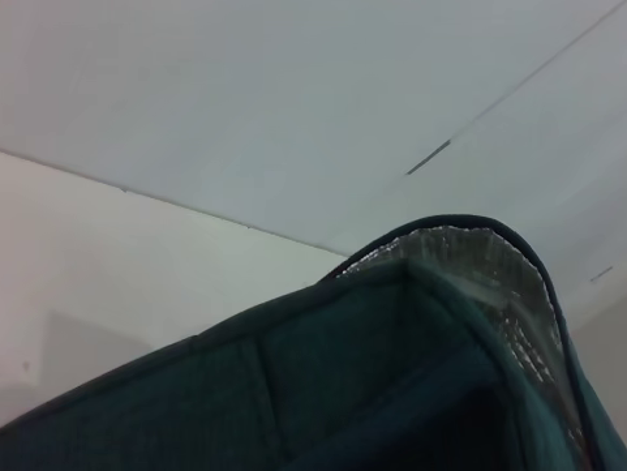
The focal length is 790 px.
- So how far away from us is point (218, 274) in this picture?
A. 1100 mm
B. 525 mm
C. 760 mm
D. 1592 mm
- B. 525 mm
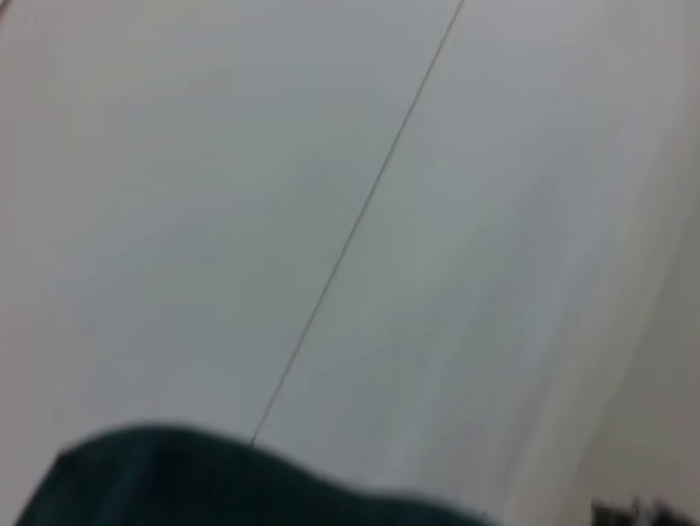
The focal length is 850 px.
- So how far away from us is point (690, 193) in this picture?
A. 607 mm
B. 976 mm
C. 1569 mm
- C. 1569 mm
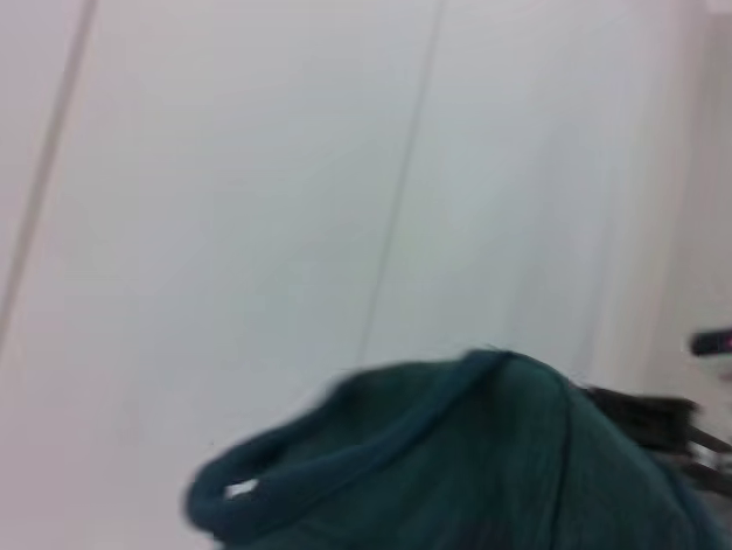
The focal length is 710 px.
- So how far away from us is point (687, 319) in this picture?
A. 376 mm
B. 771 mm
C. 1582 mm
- C. 1582 mm
